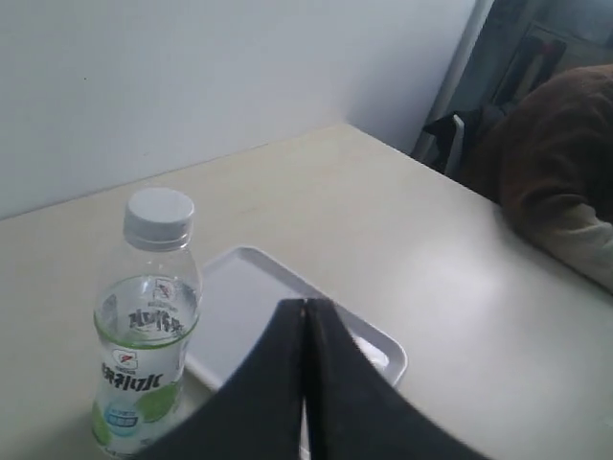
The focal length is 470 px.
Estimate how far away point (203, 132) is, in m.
0.750
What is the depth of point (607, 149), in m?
0.879
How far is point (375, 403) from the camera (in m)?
0.072
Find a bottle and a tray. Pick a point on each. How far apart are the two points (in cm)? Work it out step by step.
Bottle: pixel (142, 364), depth: about 31.8 cm
Tray: pixel (240, 307), depth: about 54.1 cm
Gap in the image plane: about 3.6 cm
Depth gap = 54.1 - 31.8 = 22.3 cm
Straight-line distance = sqrt(gap in the image plane^2 + depth gap^2) = sqrt(3.6^2 + 22.3^2) = 22.6 cm
